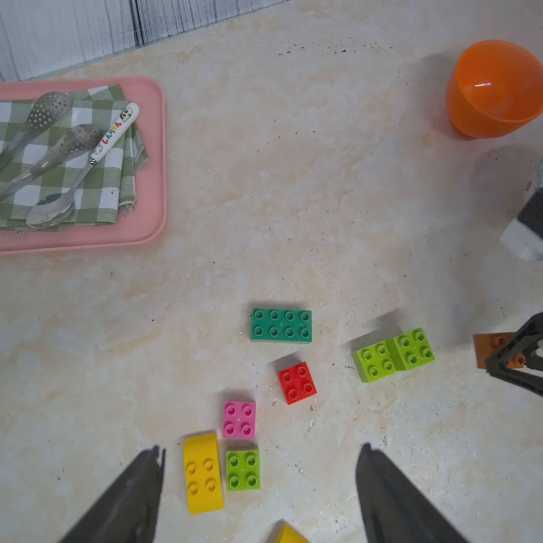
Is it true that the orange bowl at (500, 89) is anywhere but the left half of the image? yes
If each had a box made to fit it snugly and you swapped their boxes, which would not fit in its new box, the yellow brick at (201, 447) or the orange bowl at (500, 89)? the orange bowl
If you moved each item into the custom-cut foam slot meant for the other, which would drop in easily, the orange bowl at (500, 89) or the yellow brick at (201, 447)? the yellow brick
